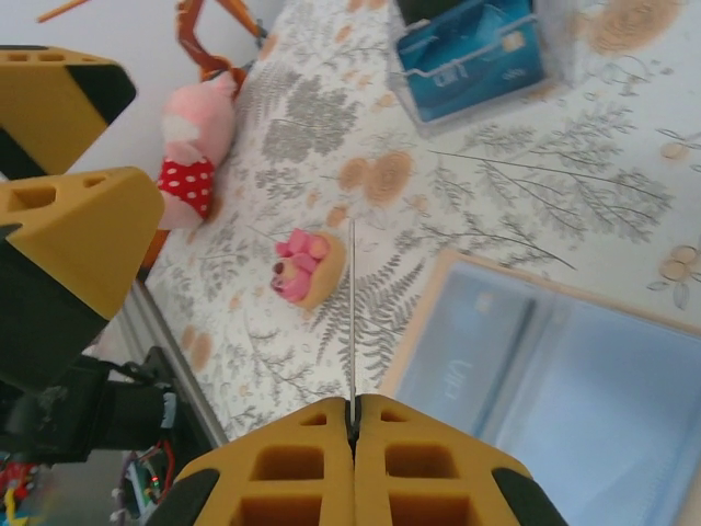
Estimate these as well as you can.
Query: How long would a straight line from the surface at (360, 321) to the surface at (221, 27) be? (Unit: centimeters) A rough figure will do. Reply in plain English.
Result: roughly 55 cm
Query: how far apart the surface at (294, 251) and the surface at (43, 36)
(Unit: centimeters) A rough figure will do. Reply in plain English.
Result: Somewhere around 47 cm.
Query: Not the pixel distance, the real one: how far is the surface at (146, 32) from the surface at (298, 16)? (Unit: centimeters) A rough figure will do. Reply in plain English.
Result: That's roughly 22 cm.
